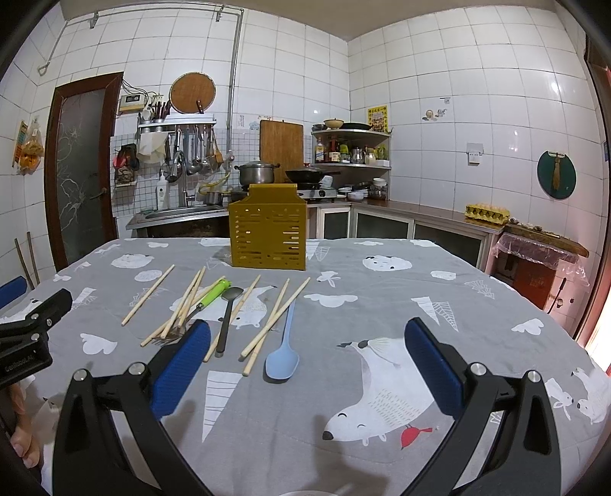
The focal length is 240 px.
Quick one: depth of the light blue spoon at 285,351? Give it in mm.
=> About 234 mm.
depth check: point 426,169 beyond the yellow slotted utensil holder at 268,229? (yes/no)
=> Yes
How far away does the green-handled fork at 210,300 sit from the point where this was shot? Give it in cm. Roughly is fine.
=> The camera is 33 cm from the green-handled fork at 210,300.
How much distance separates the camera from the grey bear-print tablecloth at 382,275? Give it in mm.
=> Close to 434 mm.
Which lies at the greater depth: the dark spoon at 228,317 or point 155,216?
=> Point 155,216 is the farther one.
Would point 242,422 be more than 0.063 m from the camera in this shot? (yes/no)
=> Yes
